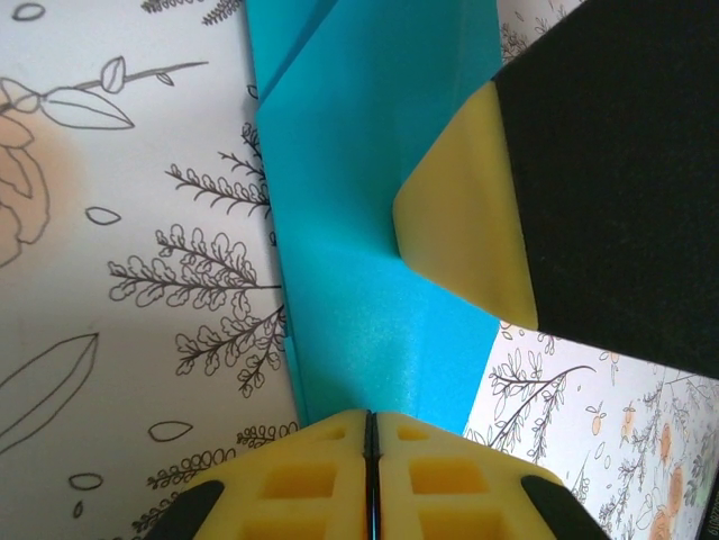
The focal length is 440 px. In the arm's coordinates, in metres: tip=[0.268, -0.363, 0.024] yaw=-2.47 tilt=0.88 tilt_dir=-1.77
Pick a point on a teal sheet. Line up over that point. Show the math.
Teal sheet: at (360, 225)
Where the gripper would land: (352, 425)
Offset right in the picture ≈ 0.001 m
Offset up in the picture ≈ 0.044 m
Picture right, in the arm's axes = (cos(yaw), sin(yaw)) = (cos(-2.47), sin(-2.47)) = (-0.783, -0.622)
Picture up, in the arm's axes = (-sin(yaw), cos(yaw)) = (0.622, -0.783)
Move = offset right × picture right + offset up × picture up = 0.001 × (-0.783, -0.622) + 0.044 × (0.622, -0.783) = (0.027, -0.035) m
Goal = tip + move = (0.268, -0.363) + (0.027, -0.035) = (0.295, -0.398) m
Distance to move = √(0.027² + (-0.035)²) = 0.044 m
Lined up before the move (within 0.02 m)? 0.044 ≥ 0.02, so no
